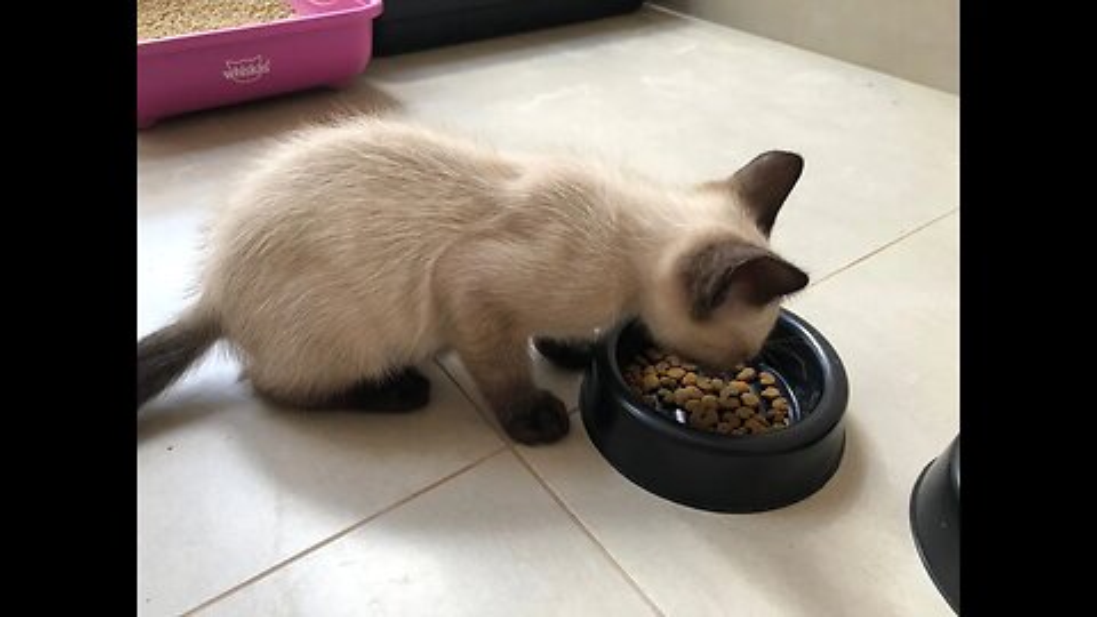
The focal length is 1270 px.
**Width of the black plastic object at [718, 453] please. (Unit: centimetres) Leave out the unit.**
14.4

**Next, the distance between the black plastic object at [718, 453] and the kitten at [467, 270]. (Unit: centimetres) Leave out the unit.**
17.4

